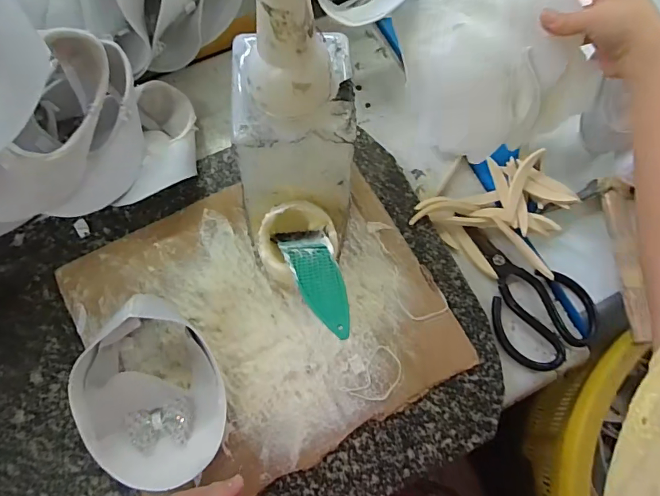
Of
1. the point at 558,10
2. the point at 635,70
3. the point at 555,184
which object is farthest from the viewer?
the point at 555,184

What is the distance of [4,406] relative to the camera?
0.388 metres

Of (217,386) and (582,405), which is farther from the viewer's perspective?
(582,405)

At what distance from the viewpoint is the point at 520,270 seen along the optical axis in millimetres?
464

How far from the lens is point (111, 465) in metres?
0.365

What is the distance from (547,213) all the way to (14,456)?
58.6cm

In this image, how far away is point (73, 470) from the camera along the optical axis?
0.377 metres

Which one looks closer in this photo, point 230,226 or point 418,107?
point 230,226

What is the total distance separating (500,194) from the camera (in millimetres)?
469

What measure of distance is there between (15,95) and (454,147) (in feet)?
1.343

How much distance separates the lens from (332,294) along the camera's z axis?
0.341m

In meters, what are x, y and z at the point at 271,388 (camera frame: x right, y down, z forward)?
(-0.055, 0.131, 0.397)

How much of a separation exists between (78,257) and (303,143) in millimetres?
265

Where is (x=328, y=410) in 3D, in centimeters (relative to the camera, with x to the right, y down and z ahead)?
(-0.2, 15.0, 39.5)

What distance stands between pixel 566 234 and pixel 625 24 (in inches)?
8.29

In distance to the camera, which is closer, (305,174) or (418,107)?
(305,174)

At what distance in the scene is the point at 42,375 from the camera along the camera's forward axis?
0.400 m

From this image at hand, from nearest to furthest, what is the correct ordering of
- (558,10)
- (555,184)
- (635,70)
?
(635,70)
(558,10)
(555,184)

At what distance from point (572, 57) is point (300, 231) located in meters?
0.301

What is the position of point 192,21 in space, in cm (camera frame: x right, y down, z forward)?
(-15.5, -25.3, 49.2)

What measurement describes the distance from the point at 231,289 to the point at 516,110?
0.338 metres

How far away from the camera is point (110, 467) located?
14.37 inches

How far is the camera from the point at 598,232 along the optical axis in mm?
483
